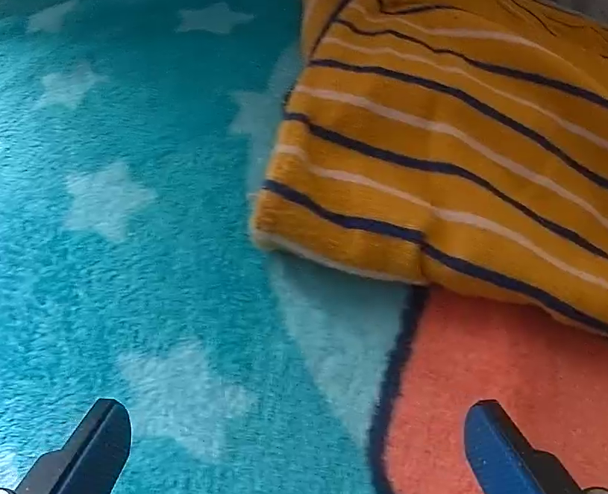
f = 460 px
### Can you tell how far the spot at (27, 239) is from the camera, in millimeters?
224 millimeters

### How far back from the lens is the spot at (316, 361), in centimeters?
19.3 centimeters

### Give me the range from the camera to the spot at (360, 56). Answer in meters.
0.227 meters

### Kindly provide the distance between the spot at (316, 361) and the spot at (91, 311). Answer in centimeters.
11.1 centimeters

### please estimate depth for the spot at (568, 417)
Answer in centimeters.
17.6 centimeters

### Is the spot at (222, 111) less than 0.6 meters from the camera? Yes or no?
yes

